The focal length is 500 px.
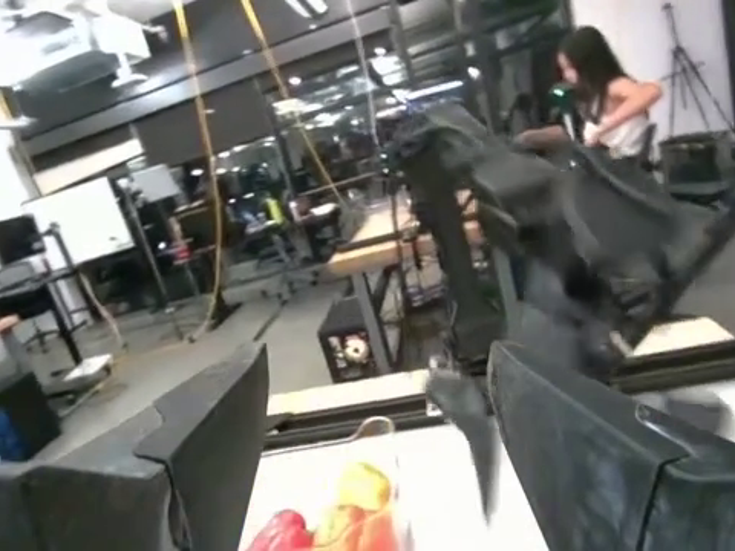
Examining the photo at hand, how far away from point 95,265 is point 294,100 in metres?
2.585

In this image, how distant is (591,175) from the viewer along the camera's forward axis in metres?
0.322

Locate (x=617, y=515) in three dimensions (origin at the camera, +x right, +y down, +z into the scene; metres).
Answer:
(0.033, 0.032, 0.067)

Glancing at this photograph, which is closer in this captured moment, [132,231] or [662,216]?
[662,216]

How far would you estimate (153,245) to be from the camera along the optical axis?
4723 millimetres

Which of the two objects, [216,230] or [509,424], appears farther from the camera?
[216,230]

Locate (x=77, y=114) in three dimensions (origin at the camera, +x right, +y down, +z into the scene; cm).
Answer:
(-290.9, -162.0, 475.3)

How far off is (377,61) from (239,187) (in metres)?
1.757

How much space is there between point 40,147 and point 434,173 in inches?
219.50

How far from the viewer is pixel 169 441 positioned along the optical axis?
0.201 feet

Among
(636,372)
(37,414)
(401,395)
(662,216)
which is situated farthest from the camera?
(37,414)

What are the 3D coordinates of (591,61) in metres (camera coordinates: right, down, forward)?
(0.966, -0.925, 2.213)

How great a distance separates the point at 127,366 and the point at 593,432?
4902 mm

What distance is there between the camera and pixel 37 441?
3.120 meters

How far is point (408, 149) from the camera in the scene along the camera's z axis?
58.3 cm

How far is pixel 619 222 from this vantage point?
0.303 metres

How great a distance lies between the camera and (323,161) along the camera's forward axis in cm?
478.8

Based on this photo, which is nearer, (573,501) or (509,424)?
(573,501)

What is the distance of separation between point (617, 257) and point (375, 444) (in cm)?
52.2

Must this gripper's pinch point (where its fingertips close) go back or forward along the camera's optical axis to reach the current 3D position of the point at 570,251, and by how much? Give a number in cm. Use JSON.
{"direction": "forward", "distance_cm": 20.0}

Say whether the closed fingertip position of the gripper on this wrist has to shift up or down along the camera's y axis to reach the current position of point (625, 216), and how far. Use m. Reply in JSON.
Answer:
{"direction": "up", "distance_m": 0.055}

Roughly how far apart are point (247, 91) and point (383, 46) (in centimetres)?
133.5

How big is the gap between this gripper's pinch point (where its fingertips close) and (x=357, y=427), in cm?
69.8

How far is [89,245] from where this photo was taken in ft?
14.909

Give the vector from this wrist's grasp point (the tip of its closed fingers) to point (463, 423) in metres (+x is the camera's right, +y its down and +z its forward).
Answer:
(0.065, 0.085, 0.247)

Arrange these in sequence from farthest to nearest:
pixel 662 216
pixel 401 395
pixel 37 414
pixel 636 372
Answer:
1. pixel 37 414
2. pixel 401 395
3. pixel 636 372
4. pixel 662 216

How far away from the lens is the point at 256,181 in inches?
189.88
